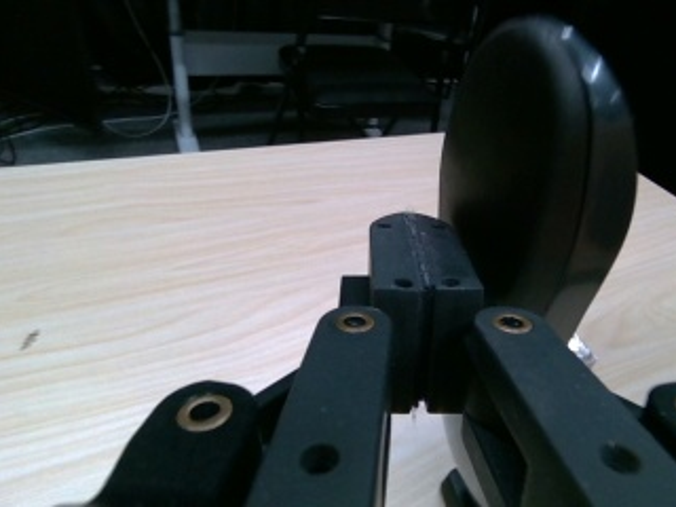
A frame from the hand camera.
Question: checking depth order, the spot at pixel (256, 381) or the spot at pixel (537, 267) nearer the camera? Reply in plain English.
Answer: The spot at pixel (537, 267) is closer.

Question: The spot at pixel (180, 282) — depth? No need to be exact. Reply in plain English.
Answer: Roughly 35 cm from the viewpoint.

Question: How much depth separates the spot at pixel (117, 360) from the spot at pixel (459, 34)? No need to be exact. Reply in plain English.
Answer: The spot at pixel (459, 34) is 99 cm farther back.

